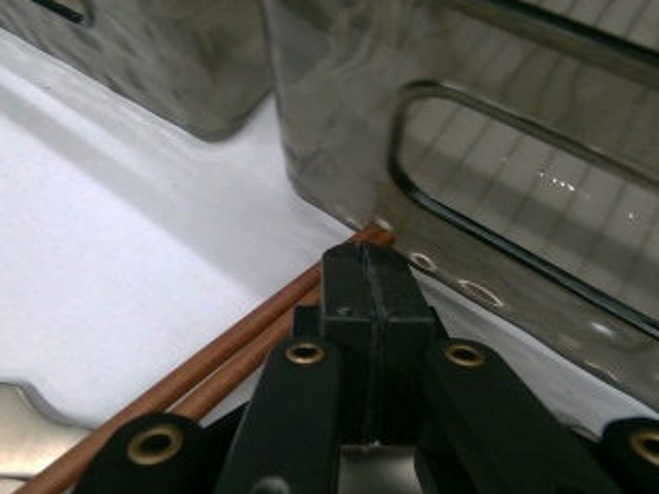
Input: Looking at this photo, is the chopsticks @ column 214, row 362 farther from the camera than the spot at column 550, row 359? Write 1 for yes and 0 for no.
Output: 0
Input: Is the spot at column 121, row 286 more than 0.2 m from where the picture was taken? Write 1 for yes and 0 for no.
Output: 0
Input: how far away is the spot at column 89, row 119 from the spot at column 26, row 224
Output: 4.2 cm
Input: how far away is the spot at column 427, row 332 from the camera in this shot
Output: 7.3 cm
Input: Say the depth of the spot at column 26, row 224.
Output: 13.3 cm
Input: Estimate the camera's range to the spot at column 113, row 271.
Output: 12.6 cm
